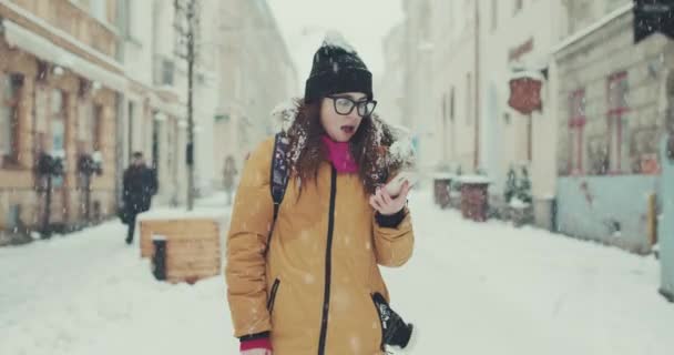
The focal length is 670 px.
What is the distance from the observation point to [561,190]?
44.8 ft

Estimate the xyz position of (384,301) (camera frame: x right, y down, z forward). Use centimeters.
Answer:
(16, 42, 225)

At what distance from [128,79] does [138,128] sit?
193 cm

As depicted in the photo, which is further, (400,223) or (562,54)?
(562,54)

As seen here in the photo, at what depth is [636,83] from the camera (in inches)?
422

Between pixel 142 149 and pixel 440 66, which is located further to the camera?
pixel 440 66

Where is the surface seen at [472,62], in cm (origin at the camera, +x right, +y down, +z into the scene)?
(474, -400, 2322)

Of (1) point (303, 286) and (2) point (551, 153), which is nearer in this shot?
(1) point (303, 286)

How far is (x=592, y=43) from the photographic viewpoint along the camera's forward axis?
1249cm

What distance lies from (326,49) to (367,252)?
0.72 metres

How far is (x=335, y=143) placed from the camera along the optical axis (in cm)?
224

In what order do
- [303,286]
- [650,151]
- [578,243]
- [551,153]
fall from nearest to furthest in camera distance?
[303,286]
[650,151]
[578,243]
[551,153]

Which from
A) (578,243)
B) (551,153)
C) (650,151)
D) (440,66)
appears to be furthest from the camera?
(440,66)

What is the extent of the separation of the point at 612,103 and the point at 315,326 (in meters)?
11.0

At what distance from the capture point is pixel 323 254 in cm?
215

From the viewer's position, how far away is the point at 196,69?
2580 centimetres

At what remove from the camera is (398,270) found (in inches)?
344

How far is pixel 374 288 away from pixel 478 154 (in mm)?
19942

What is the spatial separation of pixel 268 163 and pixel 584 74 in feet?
39.8

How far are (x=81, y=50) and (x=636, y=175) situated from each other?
11.8 metres

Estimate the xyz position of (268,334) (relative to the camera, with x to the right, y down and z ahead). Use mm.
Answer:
(-217, 500, 2121)

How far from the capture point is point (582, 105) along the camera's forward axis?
1325cm

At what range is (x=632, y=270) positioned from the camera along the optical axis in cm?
885
